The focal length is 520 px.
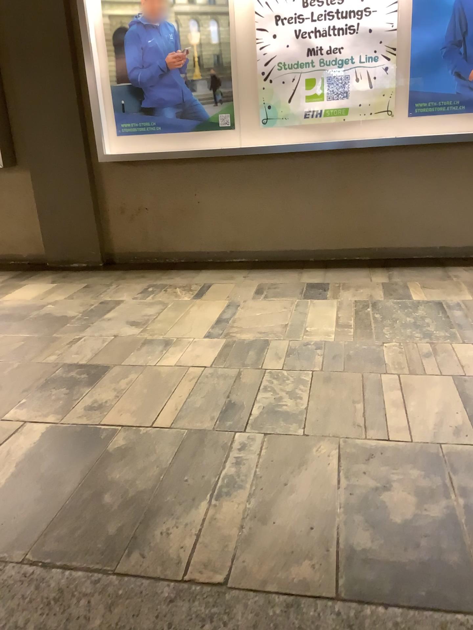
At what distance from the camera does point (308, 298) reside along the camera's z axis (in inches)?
114

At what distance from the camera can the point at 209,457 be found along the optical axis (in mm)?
1504

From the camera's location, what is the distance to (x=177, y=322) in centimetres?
262

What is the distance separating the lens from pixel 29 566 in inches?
45.6

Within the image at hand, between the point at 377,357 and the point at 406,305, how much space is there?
0.67m

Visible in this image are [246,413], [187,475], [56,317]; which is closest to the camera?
[187,475]

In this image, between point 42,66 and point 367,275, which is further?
point 42,66

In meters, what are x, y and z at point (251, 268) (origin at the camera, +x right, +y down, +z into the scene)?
(0.11, -0.28, 3.68)

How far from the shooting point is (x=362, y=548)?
3.76ft

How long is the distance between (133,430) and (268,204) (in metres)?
2.33

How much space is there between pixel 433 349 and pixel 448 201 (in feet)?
5.34

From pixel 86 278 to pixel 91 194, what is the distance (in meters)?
0.64

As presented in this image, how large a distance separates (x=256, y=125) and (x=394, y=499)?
2742 millimetres

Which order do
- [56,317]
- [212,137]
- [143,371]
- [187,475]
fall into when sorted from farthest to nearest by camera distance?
[212,137] → [56,317] → [143,371] → [187,475]

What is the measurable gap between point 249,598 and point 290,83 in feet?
9.97

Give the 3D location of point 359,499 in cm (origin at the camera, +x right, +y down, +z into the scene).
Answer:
(31, 47, 129)

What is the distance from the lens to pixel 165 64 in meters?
3.41

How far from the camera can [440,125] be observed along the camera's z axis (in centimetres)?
317

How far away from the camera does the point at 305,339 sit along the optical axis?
7.59ft

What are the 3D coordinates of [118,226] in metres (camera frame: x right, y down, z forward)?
(-0.87, -0.61, 3.91)

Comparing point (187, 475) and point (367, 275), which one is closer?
point (187, 475)

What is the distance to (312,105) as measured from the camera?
333cm

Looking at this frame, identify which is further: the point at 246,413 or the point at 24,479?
the point at 246,413
